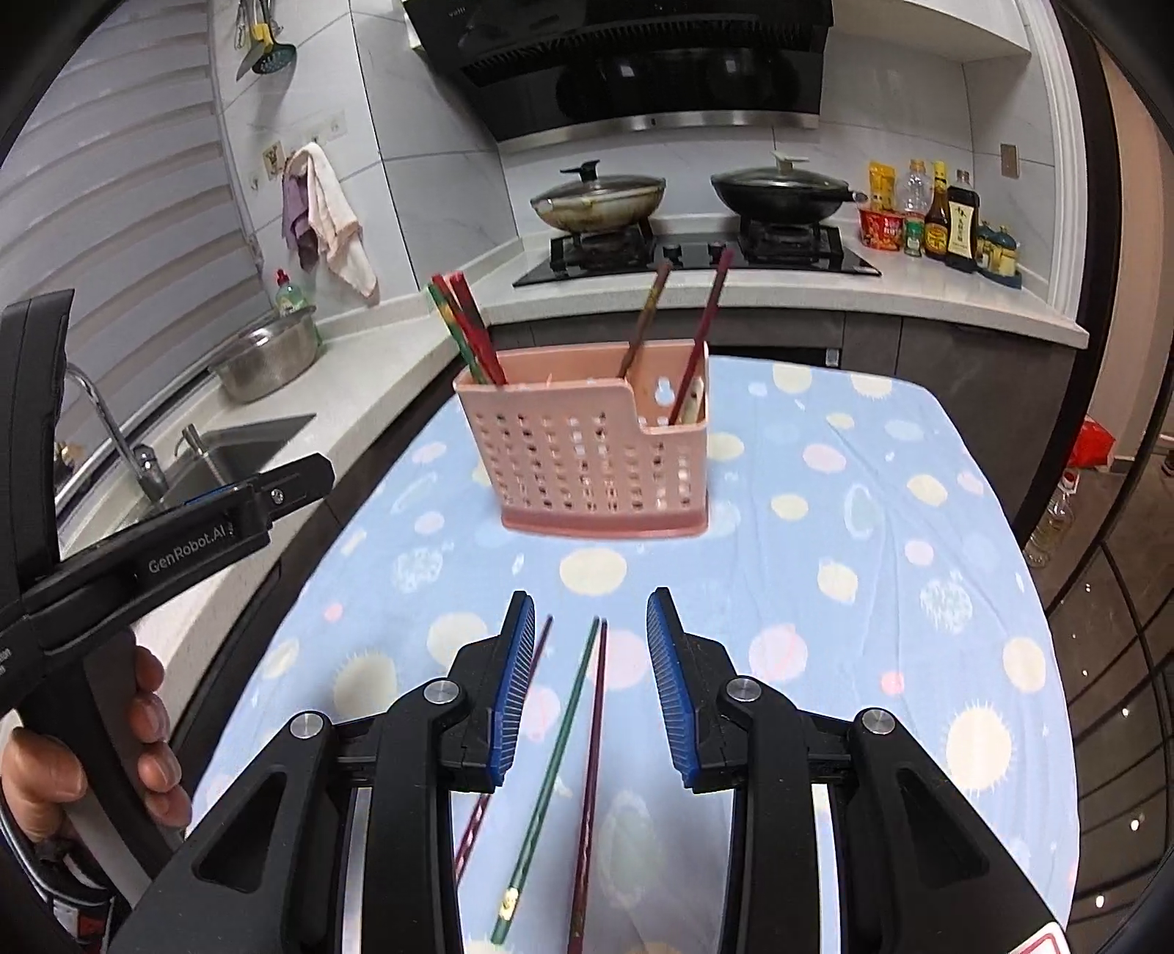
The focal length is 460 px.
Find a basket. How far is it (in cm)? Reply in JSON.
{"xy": [580, 455], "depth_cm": 33.5}
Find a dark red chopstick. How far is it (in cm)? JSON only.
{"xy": [601, 667], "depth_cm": 29.1}
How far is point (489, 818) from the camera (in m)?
0.218
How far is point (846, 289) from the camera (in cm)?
63.2
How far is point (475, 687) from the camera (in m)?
0.083
